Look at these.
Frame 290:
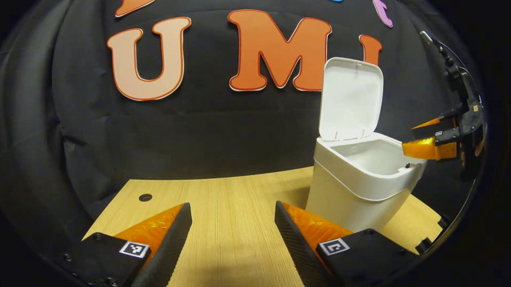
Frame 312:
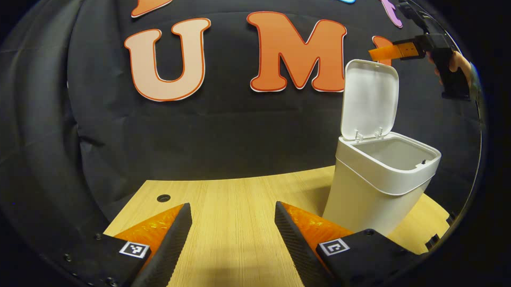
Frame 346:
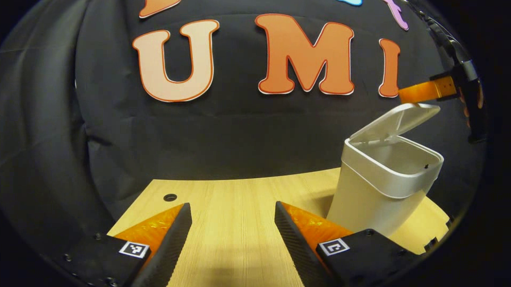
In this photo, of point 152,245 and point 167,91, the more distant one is point 167,91.
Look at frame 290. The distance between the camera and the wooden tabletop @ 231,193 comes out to 60.1 centimeters.
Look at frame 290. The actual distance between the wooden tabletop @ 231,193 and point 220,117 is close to 31.5 centimeters.
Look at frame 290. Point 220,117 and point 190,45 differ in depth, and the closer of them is point 190,45.
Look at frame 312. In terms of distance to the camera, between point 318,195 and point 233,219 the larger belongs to point 318,195.
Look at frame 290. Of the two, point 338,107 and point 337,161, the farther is point 338,107.
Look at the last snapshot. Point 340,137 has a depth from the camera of 63.7 centimeters.
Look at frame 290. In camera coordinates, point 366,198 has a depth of 20.6 centimeters.
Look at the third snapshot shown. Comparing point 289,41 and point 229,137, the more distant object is point 229,137.
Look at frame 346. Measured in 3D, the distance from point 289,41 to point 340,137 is 45.5 centimeters.
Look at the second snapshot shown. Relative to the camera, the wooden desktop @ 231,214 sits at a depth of 51.0 centimeters.
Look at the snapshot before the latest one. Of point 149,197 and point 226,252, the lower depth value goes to point 226,252.
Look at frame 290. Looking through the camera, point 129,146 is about 49.2 centimeters away.
